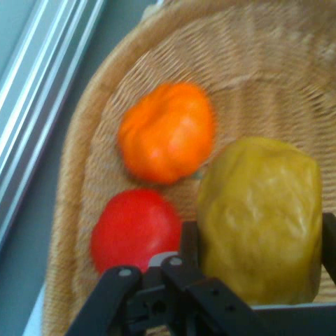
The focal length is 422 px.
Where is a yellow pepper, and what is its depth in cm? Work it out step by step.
Pixel: (260, 218)
Edge pixels: (197, 220), (322, 220)
Apparent span = 322 - 197 = 125 px
Physical span ≈ 4.8 cm
Distance = focal length × physical span / apparent span = 422 × 4.8 / 125 = 16.2 cm
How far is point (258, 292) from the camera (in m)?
0.155
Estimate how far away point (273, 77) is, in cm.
35.4
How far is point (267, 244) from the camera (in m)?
0.154
